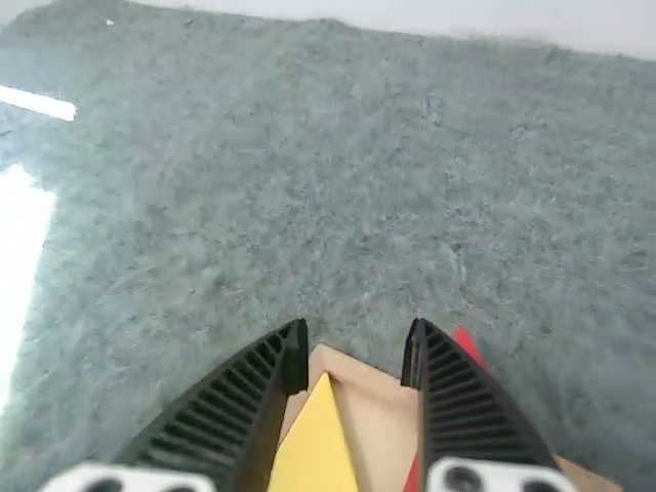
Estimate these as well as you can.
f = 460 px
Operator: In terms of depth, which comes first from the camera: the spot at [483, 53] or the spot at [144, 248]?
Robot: The spot at [144, 248].
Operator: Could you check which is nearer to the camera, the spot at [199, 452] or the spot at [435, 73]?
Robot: The spot at [199, 452].
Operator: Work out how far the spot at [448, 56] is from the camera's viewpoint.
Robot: 33.0 cm.
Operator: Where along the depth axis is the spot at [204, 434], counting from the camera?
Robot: 8.6 cm.
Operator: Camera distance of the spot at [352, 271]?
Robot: 24.5 cm.
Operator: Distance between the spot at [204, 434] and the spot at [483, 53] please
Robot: 31.9 cm.
